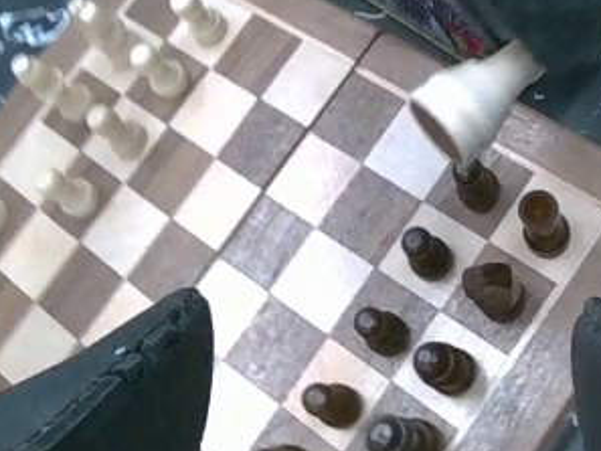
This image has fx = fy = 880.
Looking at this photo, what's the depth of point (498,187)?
31.5 cm
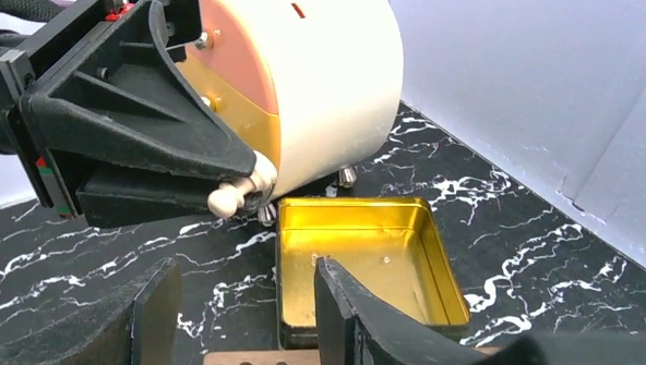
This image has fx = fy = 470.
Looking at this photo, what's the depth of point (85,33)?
20.6 cm
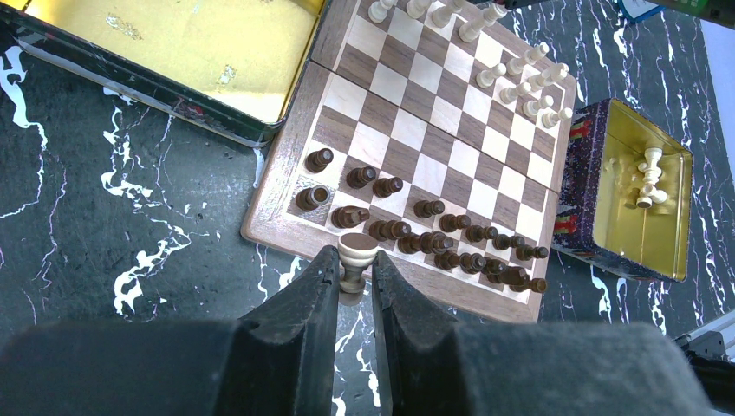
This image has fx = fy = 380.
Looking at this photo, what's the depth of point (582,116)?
41.7 cm
